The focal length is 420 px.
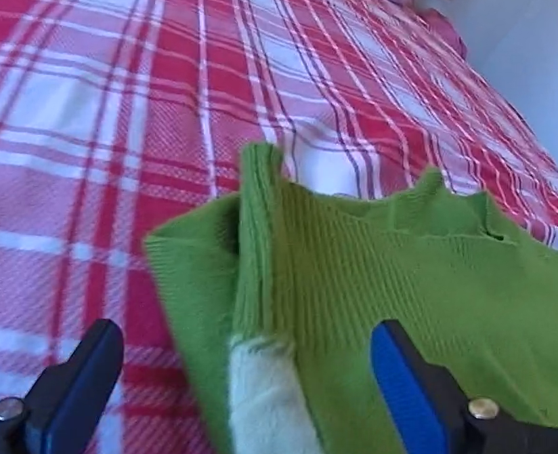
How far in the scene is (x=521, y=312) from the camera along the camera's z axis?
0.762 feet

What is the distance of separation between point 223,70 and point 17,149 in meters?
0.16

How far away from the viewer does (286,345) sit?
0.12 m

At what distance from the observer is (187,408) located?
121 mm

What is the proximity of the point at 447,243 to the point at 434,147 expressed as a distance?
5.95 inches

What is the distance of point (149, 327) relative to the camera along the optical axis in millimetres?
133

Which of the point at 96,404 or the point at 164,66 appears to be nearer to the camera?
the point at 96,404

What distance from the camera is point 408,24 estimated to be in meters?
0.92

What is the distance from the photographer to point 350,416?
0.385 feet

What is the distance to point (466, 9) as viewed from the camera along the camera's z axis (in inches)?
65.31

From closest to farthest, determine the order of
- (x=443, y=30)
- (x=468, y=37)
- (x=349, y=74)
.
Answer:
(x=349, y=74)
(x=443, y=30)
(x=468, y=37)

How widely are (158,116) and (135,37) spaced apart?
0.291 feet

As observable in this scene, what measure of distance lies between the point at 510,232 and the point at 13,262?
0.34m

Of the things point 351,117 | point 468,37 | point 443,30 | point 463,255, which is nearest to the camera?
point 463,255

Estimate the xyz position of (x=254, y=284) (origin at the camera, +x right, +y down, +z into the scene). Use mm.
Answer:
(-8, 18, 128)

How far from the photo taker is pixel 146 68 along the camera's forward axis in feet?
0.75

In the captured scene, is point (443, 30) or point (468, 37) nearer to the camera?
point (443, 30)

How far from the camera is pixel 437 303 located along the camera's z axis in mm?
188

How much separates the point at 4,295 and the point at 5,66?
0.14 meters

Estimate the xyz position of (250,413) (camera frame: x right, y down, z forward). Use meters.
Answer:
(-0.007, 0.051, 0.105)

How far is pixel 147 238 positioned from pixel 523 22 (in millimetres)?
2314

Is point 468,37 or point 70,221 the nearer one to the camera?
point 70,221

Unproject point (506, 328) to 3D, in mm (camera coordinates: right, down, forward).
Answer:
(131, 58, 206)
